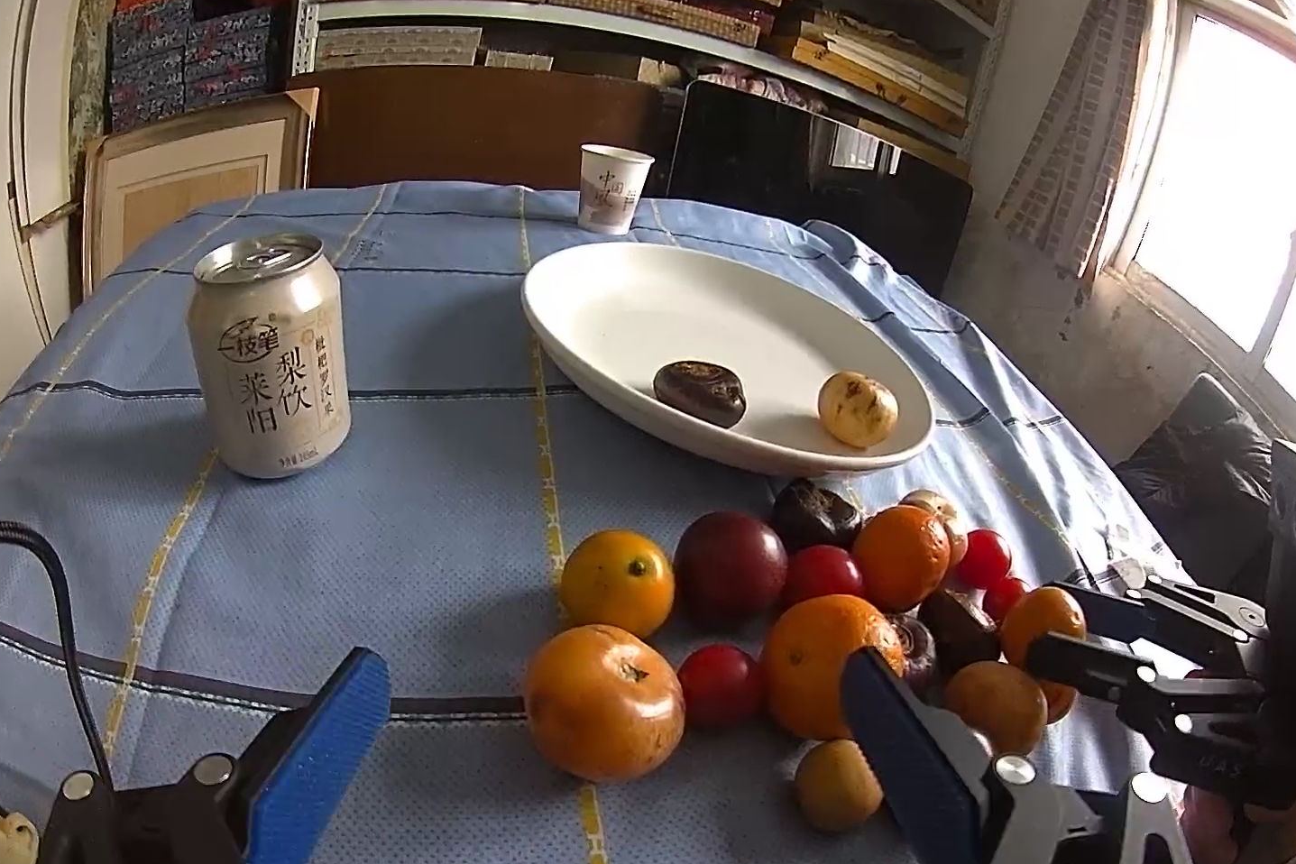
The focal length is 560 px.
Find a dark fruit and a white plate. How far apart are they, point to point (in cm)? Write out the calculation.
Dark fruit: at (703, 391), depth ≈ 25.3 cm
White plate: at (613, 310), depth ≈ 35.0 cm
Difference across the image ≈ 8.5 cm
Depth difference = 35.0 - 25.3 = 9.7 cm
Distance = sqrt(difference across the image^2 + depth difference^2) = sqrt(8.5^2 + 9.7^2) = 12.9 cm
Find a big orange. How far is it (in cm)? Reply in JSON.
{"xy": [809, 644], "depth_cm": 15.3}
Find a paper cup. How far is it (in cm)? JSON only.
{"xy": [613, 176], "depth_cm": 46.2}
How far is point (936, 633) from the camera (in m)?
0.19
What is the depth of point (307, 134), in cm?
88.8
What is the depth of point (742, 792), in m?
0.15
